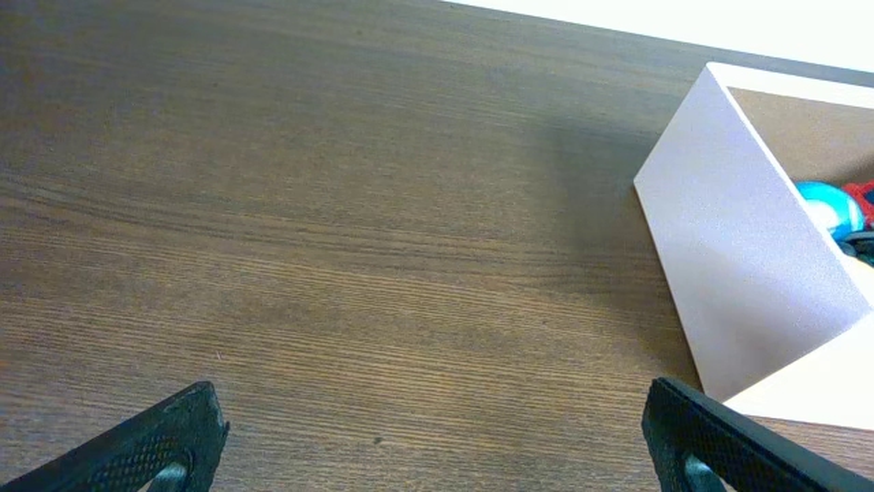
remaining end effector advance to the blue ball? 0.187 m.
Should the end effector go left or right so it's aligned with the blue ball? Right.
